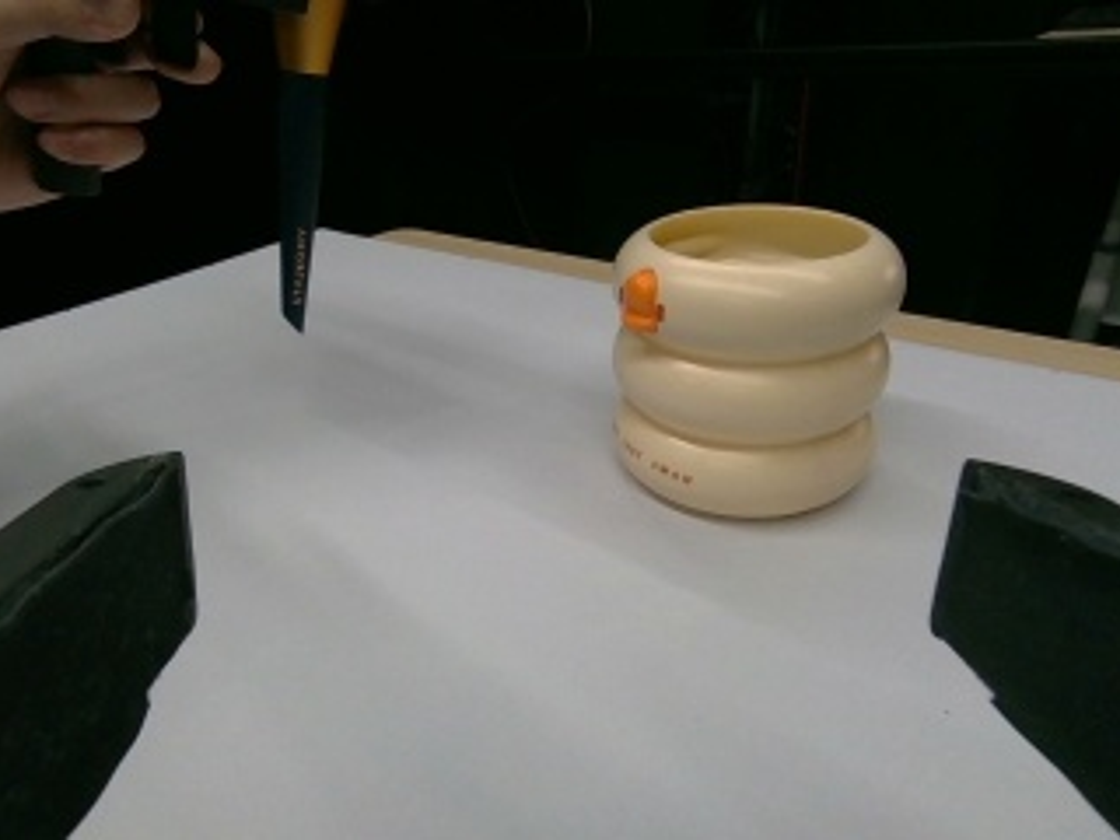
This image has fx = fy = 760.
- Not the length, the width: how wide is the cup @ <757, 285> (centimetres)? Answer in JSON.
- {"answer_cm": 9.6}
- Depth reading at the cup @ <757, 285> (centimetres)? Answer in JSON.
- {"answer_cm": 24.4}
